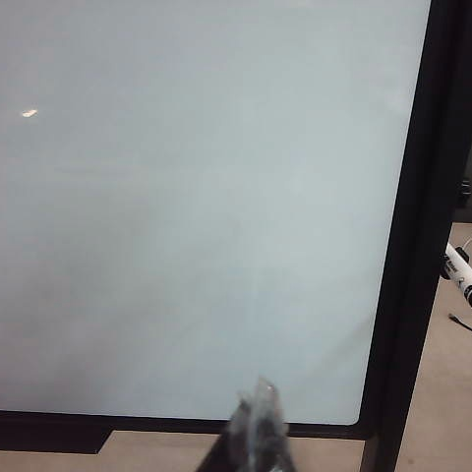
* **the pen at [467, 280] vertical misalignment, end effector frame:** 8.6 centimetres down
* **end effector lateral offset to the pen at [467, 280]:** 11.1 centimetres to the right
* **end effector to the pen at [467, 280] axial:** 16.0 centimetres
